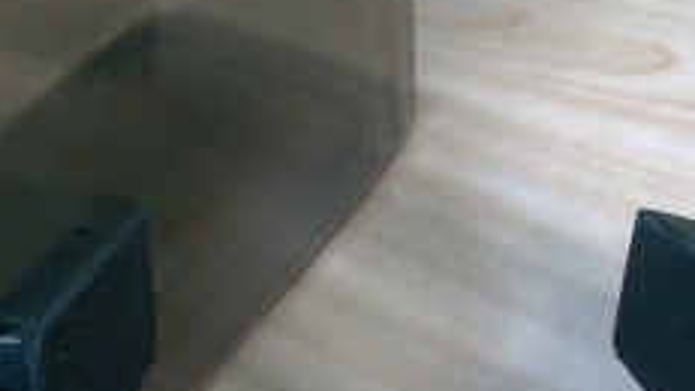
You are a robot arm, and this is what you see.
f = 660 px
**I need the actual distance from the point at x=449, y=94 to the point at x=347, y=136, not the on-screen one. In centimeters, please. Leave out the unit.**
4.2

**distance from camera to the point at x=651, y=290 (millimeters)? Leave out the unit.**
93

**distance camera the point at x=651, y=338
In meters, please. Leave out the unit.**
0.093

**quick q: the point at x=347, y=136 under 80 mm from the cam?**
no

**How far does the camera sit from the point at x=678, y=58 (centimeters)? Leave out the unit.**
17.2

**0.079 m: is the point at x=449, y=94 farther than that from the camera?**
yes

